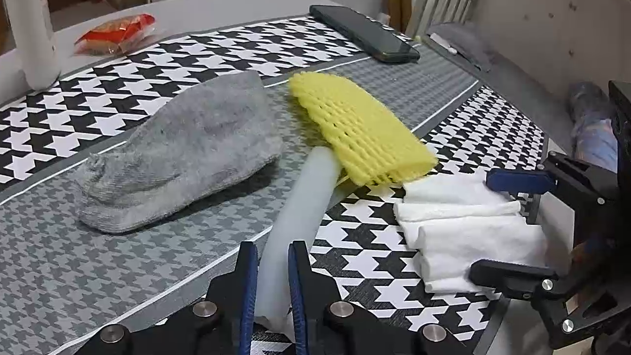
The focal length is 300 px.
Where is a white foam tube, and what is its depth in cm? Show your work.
Location: (298, 218)
Opposite edges: (272, 229), (312, 243)
Apparent size = sqrt((312 - 272)**2 + (243 - 229)**2) = 42 px
Real size ~ 1.9 cm
Depth = focal length * real size / apparent size = 300 * 1.9 / 42 = 13.6 cm
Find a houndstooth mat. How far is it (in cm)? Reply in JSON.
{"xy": [72, 273], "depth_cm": 11.9}
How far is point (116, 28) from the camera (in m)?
0.255
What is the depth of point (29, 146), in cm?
16.8
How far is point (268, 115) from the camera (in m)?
0.183
